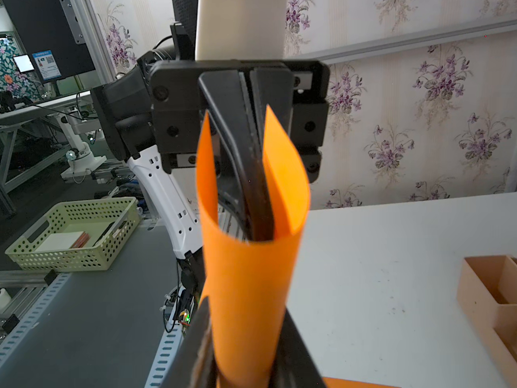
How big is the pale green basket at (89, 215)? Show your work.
True size: about 31.7 cm
Edge pixels: (19, 238), (131, 233)
Apparent size = sqrt((131 - 19)^2 + (238 - 233)^2) = 112 px
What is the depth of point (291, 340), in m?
0.071
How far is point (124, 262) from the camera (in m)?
0.723
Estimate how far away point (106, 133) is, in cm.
44.3
